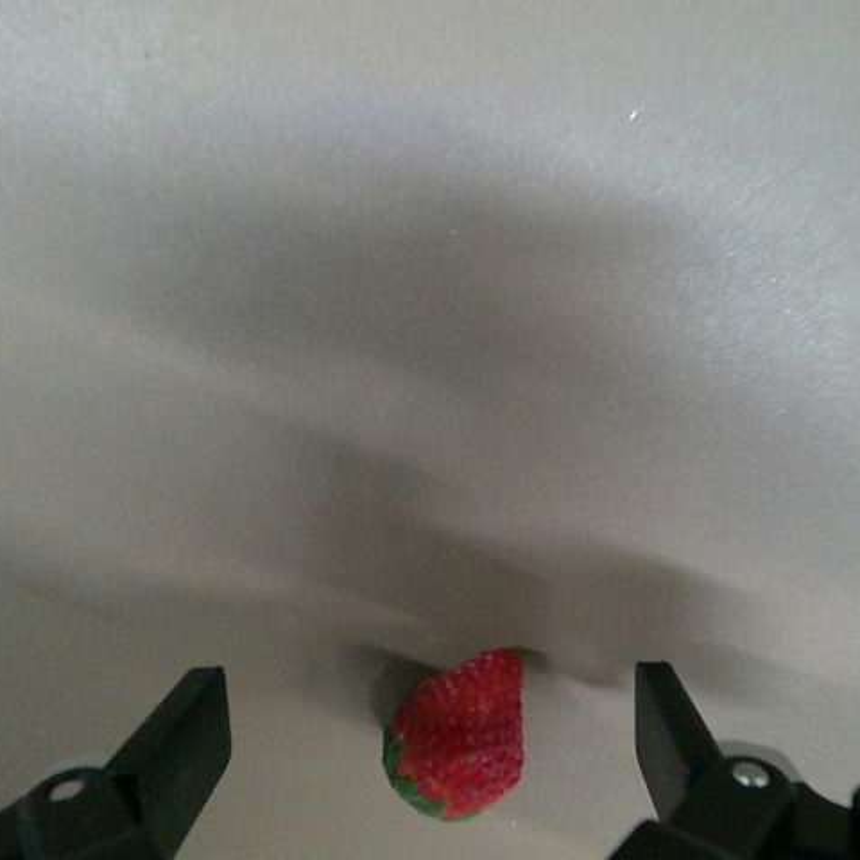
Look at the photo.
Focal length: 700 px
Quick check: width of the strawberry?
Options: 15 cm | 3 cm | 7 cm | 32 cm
3 cm

